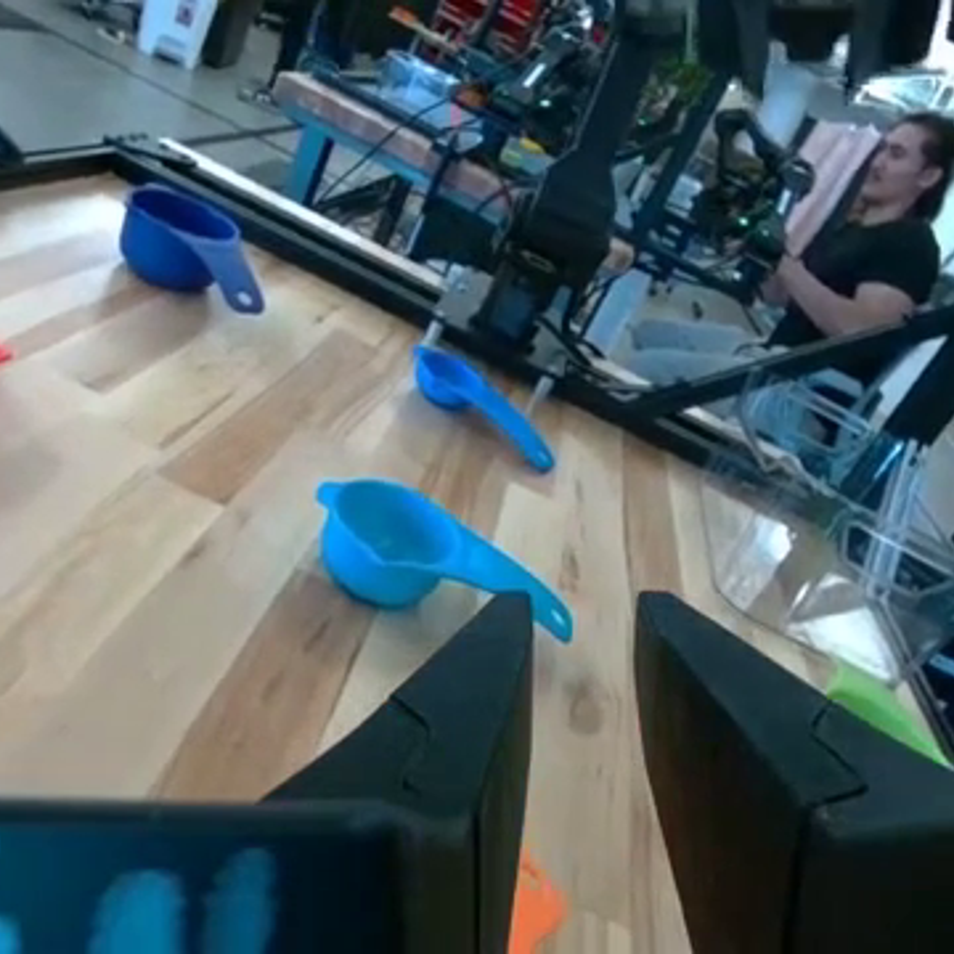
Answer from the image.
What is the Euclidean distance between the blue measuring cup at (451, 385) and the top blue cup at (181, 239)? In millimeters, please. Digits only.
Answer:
206
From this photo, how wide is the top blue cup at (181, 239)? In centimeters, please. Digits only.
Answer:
8.8
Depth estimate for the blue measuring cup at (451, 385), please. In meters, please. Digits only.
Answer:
0.628
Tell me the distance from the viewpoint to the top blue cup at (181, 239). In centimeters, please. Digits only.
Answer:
56.4
